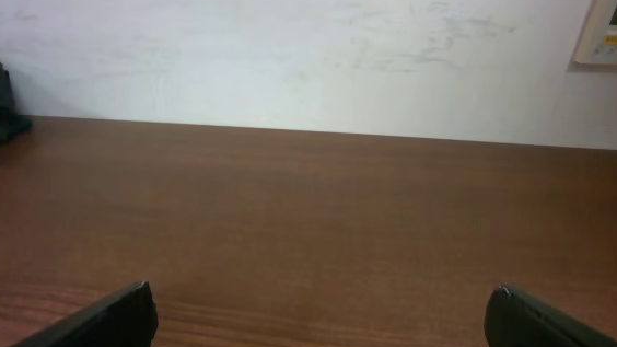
1. How much farther away does pixel (426, 337) sit than pixel (56, 327) in inches? Leave out the unit.
8.3
2. How much farther away does pixel (351, 36) sit than pixel (25, 193) in inches? Leave out the unit.
4.1
3. How much farther away does pixel (504, 14) sit than pixel (508, 219) in inches? Leave out the unit.
4.2
4. What's the camera depth reading for pixel (447, 159) in inches? Leave out the unit.
21.5
5. How far do you reckon pixel (504, 14) is from pixel (426, 337) in inches? Leave out the unit.
19.1
